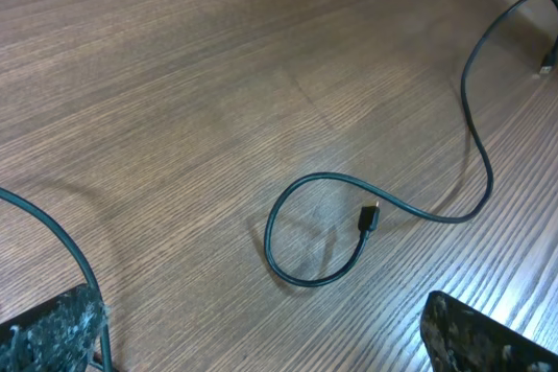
- left or right for the small black plug seen at [367, 222]
- Right.
- How far must the end effector move forward until its tips are level with the small black plug seen at [367, 222] in mm?
- 184 millimetres.
